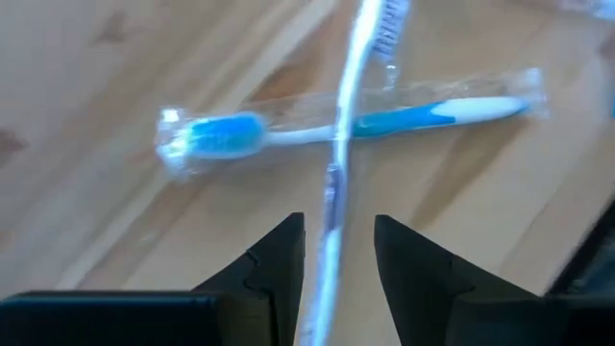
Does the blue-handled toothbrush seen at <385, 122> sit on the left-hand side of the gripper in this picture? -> No.
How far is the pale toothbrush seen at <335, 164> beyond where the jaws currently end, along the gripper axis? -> Around 4.2 cm.
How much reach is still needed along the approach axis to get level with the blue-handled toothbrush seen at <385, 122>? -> Around 4.9 cm.
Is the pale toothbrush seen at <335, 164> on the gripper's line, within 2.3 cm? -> Yes.
